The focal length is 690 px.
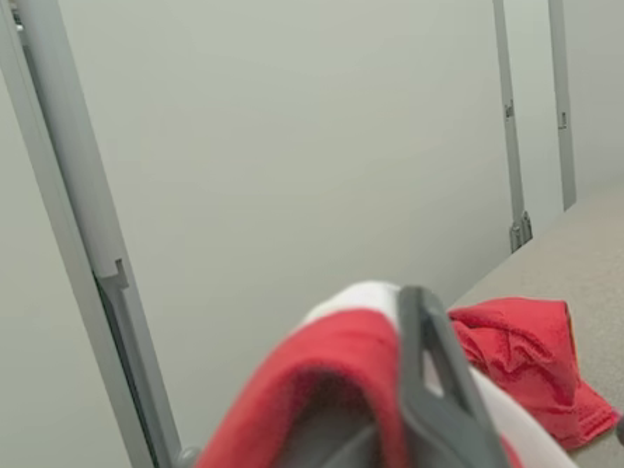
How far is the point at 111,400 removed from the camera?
0.80 meters

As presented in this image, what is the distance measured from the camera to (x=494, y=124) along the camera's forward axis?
4.975 ft

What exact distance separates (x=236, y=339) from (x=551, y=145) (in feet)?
3.12

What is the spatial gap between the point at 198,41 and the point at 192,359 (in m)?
0.39

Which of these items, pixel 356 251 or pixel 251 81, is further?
pixel 356 251

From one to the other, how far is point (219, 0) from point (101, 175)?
0.28m

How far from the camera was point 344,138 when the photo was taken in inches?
43.15

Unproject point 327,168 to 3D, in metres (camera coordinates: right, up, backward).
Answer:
(0.027, 0.100, -1.066)

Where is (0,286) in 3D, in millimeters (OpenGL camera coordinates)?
(-296, -52, -701)

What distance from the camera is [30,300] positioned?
0.72 m

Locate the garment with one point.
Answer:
(243, 436)

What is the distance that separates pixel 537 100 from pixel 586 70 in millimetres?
140

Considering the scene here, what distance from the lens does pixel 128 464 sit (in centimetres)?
81.9

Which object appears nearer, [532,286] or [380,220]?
[532,286]

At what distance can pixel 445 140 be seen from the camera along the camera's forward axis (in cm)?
134.7

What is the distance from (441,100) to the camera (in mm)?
1320

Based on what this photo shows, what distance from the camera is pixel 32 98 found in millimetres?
721
